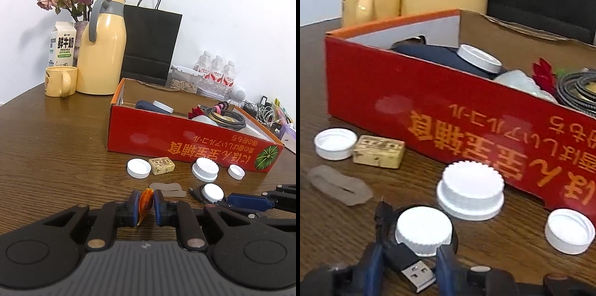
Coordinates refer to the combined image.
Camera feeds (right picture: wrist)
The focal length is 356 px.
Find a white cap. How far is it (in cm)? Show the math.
Position in the image: (423, 230)
Edge pixels: (399, 214), (448, 244)
Size in the image = √((448 − 399)² + (244 − 214)²) = 57 px
Physical size ≈ 2.9 cm
Depth = focal length × physical size / size in the image = 356 × 2.9 / 57 = 18.1 cm
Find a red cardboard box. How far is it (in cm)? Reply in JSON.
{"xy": [527, 139], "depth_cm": 19.8}
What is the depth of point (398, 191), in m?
0.222
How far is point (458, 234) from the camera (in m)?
0.195
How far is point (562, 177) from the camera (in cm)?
19.5
